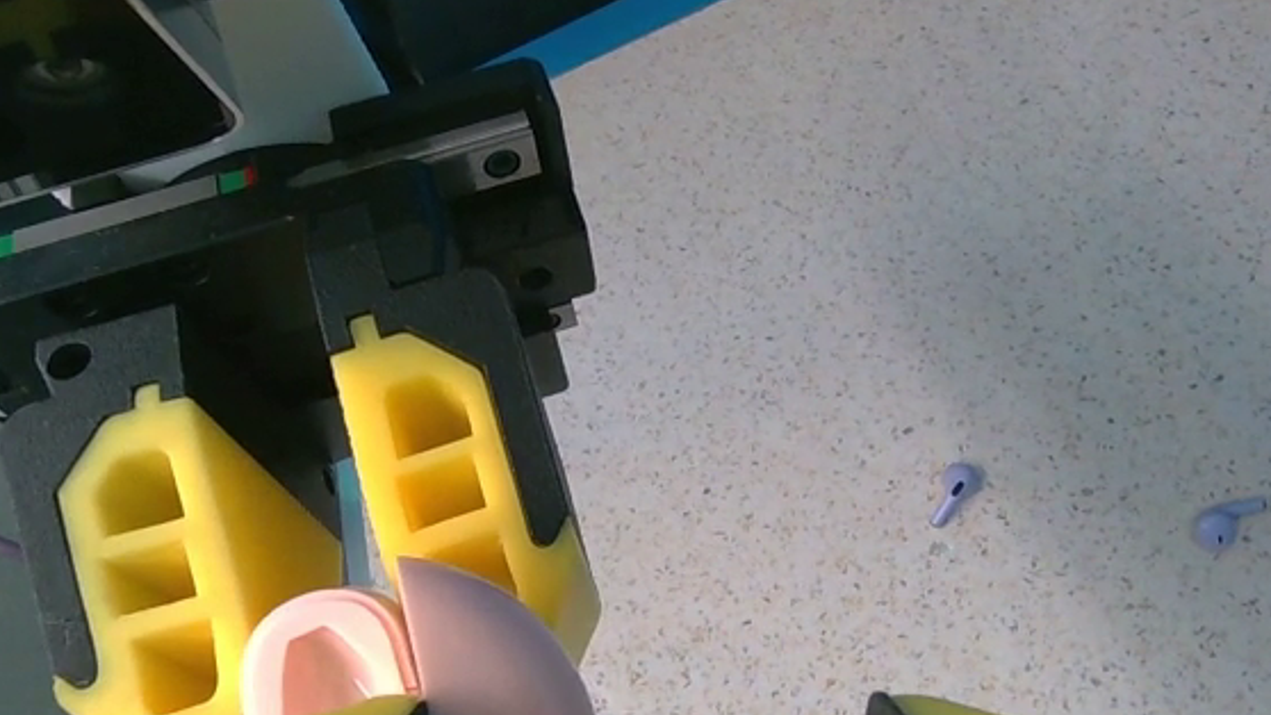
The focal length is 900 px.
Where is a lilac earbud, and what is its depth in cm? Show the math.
Pixel: (1215, 529)
Endpoints: (1200, 544), (1246, 499)
Span in the image = √((1246 − 1200)² + (544 − 499)²) = 64 px
Physical span ≈ 2.9 cm
Distance = focal length × physical span / span in the image = 900 × 2.9 / 64 = 40.8 cm
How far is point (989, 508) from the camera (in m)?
0.413
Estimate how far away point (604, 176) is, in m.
0.607
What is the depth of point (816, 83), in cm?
59.4
